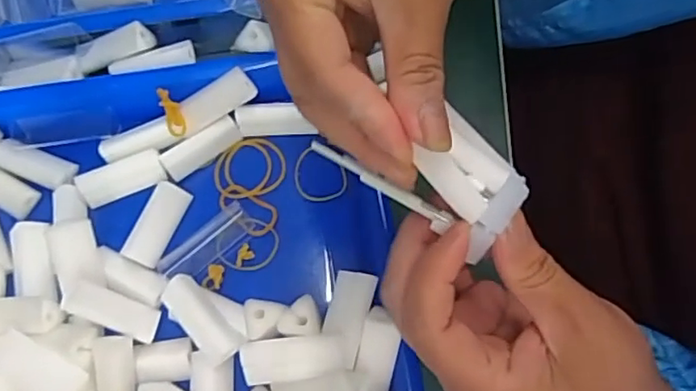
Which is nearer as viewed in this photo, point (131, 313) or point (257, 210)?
point (131, 313)

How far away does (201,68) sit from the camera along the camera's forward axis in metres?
0.33

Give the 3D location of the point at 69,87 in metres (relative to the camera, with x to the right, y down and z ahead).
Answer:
(-0.154, -0.060, 0.329)

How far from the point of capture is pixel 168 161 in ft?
1.09

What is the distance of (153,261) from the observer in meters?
0.32

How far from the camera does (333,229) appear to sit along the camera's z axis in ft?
1.07

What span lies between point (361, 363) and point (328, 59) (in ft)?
0.49

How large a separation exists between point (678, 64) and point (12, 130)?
36.4 centimetres

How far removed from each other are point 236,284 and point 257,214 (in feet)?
0.13

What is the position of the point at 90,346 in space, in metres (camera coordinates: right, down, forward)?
(-0.123, 0.072, 0.284)

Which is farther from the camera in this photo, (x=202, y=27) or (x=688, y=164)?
(x=202, y=27)

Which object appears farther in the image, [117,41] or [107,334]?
[117,41]

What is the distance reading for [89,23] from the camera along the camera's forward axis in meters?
0.34

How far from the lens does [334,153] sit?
22.3cm

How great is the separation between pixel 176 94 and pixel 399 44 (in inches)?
6.95

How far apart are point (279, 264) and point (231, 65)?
0.368ft

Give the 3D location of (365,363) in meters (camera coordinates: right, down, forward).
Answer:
(0.008, 0.079, 0.280)

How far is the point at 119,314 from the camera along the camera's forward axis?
0.966ft

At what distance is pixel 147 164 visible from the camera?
332 mm

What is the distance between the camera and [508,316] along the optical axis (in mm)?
252

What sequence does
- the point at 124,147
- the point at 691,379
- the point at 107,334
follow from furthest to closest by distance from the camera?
the point at 124,147 → the point at 107,334 → the point at 691,379

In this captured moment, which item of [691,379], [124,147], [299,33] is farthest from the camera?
[124,147]

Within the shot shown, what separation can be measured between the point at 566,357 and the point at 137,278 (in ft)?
0.70
